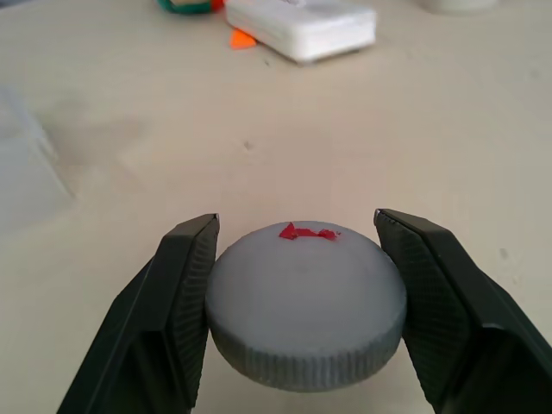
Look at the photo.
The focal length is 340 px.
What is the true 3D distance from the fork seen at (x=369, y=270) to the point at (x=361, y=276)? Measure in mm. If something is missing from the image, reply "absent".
absent
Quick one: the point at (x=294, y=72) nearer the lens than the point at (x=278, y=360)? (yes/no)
No
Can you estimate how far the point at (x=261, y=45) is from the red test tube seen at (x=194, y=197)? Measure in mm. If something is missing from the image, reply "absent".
absent
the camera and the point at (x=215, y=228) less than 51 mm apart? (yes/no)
No
